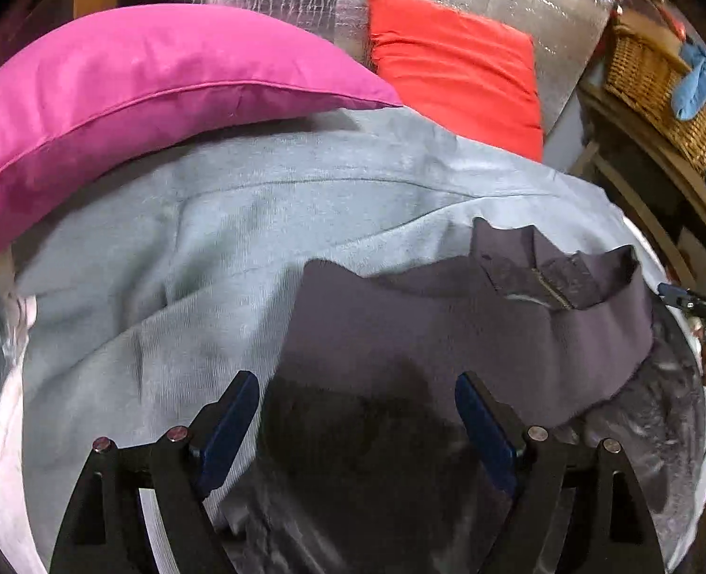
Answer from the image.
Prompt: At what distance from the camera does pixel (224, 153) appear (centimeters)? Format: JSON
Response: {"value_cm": 19.0}

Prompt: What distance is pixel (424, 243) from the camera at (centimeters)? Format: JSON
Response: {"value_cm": 23.6}

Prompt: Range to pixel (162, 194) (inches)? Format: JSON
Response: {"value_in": 7.0}

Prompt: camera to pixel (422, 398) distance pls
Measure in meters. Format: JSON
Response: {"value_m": 0.137}

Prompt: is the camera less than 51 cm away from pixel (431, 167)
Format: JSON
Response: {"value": true}

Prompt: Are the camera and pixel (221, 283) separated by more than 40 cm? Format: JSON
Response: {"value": false}

